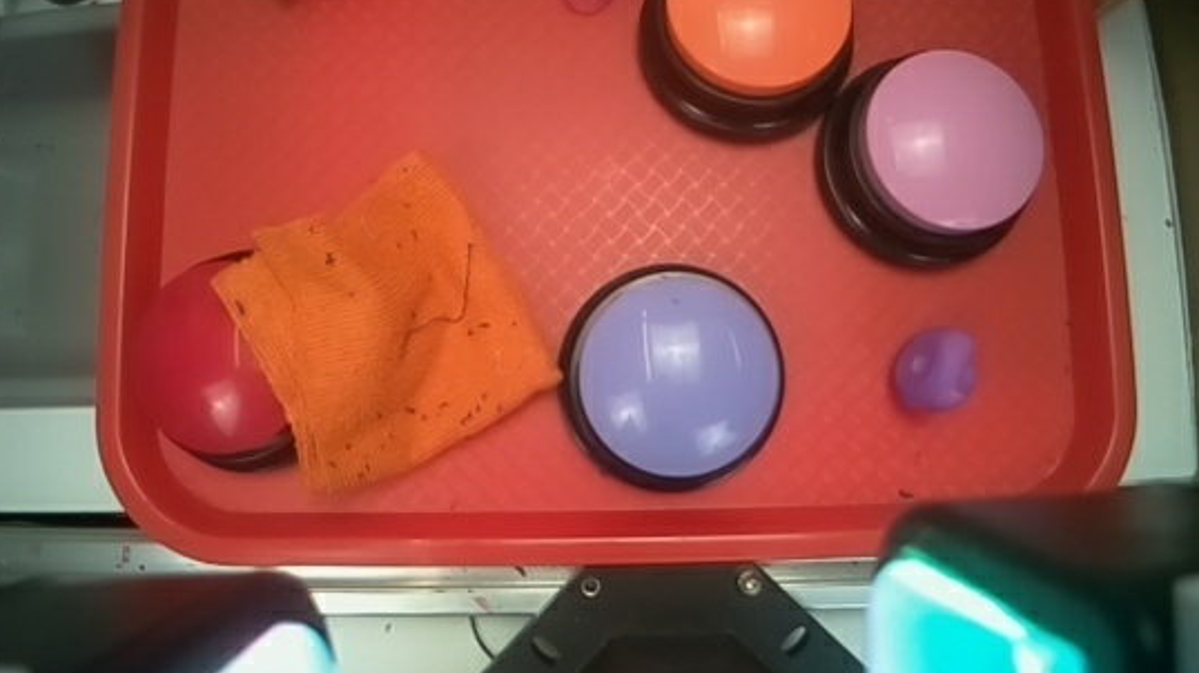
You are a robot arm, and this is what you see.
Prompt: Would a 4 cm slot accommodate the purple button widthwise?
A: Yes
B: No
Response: B

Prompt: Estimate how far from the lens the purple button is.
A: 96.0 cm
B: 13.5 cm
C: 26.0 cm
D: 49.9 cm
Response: C

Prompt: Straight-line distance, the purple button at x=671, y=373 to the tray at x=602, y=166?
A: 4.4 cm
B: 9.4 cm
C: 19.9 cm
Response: B

